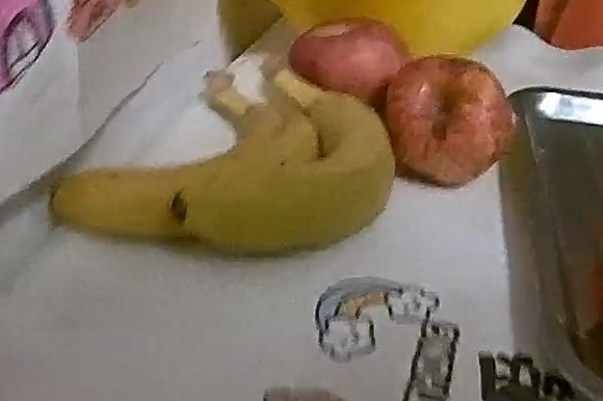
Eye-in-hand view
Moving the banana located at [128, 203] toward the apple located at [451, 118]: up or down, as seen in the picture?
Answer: Up
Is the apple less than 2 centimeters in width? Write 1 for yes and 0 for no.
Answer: 0
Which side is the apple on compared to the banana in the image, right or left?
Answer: Right
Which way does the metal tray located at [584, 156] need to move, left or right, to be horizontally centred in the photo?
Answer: Left
